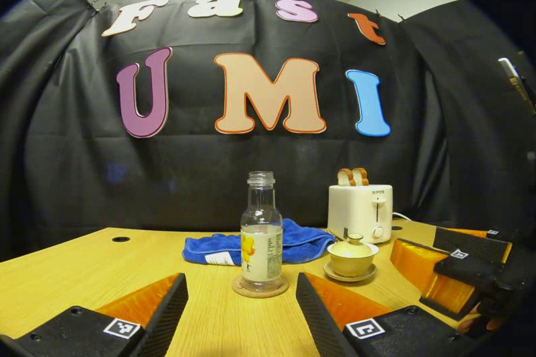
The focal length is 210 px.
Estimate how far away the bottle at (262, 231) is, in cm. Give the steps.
Physical span ≈ 5.5 cm
Opposite edges: (241, 231), (282, 231)
Span in pixels = 282 - 241 = 41 px
Depth = focal length · physical span / span in pixels = 210 · 5.5 / 41 = 28.2 cm
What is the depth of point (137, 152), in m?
0.615
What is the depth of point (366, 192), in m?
0.424
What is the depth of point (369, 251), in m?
0.265
